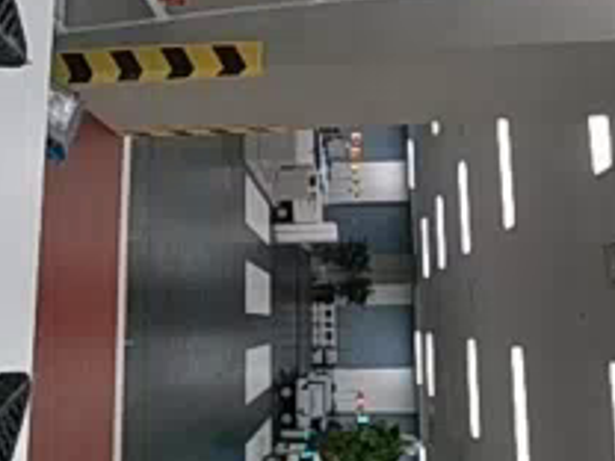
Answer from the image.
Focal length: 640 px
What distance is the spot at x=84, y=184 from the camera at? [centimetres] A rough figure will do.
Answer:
272 cm
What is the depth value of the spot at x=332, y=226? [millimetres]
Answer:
9618 mm
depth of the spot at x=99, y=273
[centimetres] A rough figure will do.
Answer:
288 cm
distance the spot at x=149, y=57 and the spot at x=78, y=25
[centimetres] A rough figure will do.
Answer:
29 cm
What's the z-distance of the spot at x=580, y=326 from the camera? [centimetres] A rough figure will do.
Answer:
463 cm
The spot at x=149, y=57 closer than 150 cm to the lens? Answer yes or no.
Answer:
No
